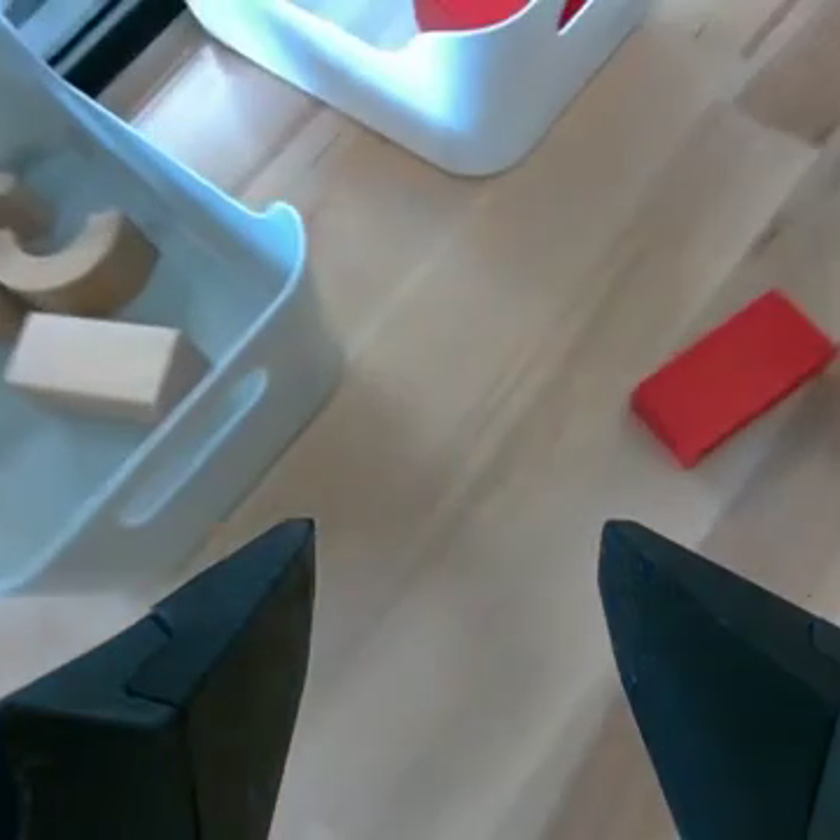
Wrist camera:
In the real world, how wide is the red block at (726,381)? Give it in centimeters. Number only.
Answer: 3.0
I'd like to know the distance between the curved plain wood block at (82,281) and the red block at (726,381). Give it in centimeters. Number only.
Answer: 23.2
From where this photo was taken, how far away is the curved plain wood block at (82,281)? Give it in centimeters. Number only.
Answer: 28.3
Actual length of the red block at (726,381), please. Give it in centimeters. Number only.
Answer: 6.4
